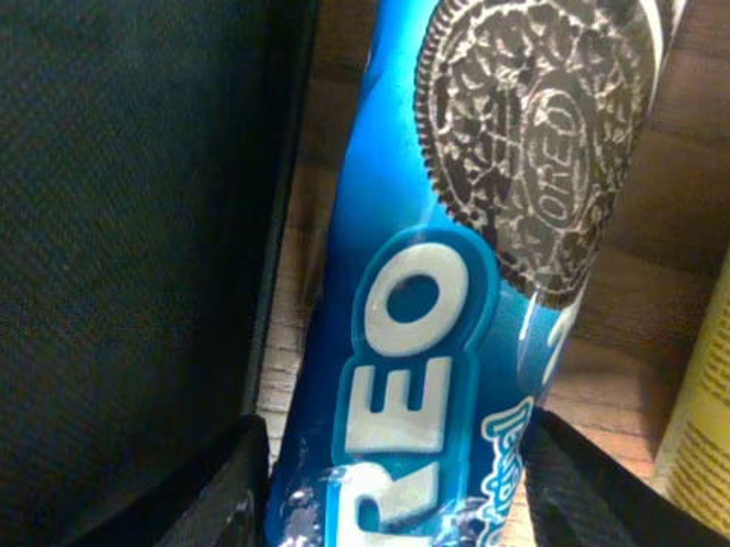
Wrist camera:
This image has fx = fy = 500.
Between the surface at (344, 218) and the surface at (552, 196), how far is it?
A: 6.6 cm B: 3.0 cm C: 4.5 cm
B
Camera-to-surface at (269, 43) range?
A: 9.3 cm B: 17.7 cm
A
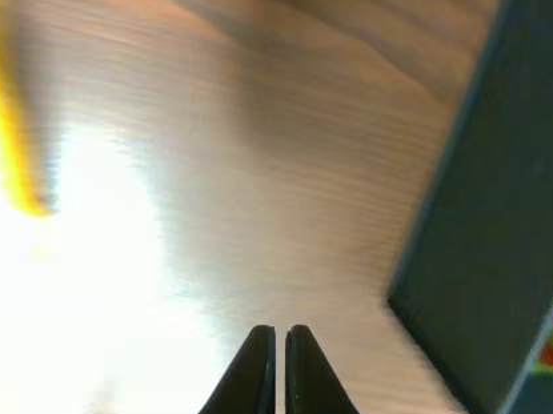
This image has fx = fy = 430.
Between the surface at (485, 361) and the surface at (532, 155), how far is it?
A: 19.2 cm B: 11.6 cm C: 4.2 cm D: 7.0 cm
D
Camera-to-surface at (131, 41) range?
A: 33.3 cm B: 16.2 cm
B
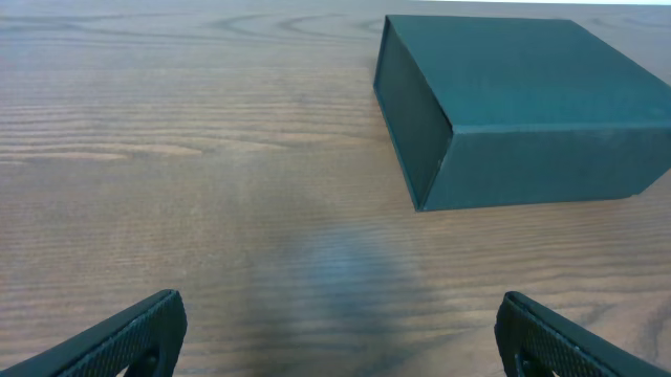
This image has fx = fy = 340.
Between the surface at (620, 341) and the surface at (302, 316), how far is it?
A: 20.9 cm B: 10.0 cm
A
Camera-to-surface at (302, 316) range?
A: 40.5 cm B: 21.5 cm
B
